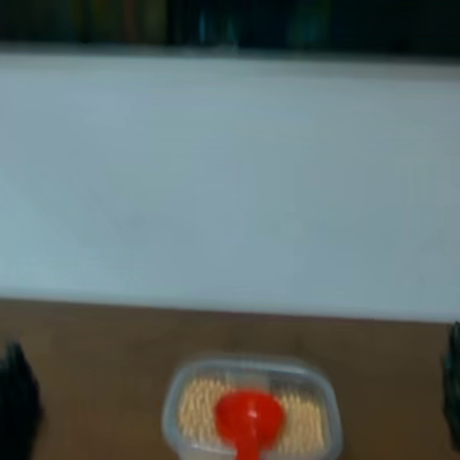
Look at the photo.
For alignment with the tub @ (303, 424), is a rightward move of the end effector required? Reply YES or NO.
YES
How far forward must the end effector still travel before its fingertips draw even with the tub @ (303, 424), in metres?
0.207 m
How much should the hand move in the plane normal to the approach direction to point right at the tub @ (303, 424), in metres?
0.071 m to the right; 0.261 m down
